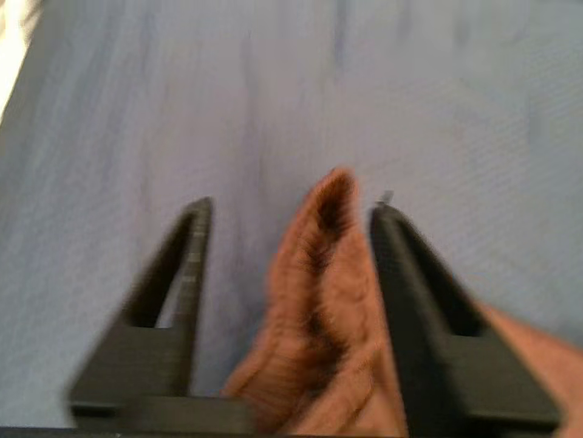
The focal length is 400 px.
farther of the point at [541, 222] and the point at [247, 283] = point at [541, 222]
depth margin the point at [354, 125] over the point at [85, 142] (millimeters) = 68
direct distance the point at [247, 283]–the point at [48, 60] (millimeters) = 196
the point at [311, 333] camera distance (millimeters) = 218
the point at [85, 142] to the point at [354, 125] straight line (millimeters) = 189
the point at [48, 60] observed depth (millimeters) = 248
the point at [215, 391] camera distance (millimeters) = 221
